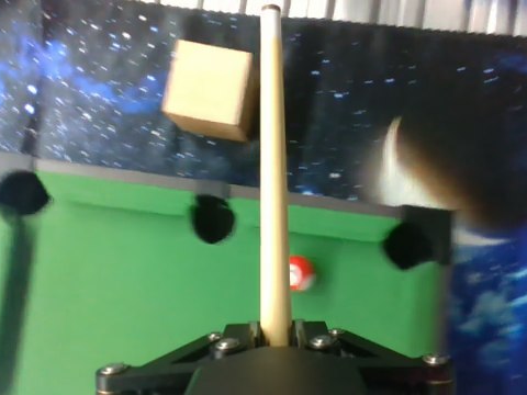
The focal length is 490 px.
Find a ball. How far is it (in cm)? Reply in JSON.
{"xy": [299, 263], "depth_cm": 36.0}
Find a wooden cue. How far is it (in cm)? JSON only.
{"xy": [275, 322], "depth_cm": 16.4}
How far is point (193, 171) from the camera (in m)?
0.43
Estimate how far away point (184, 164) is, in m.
0.43
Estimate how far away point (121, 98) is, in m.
0.44
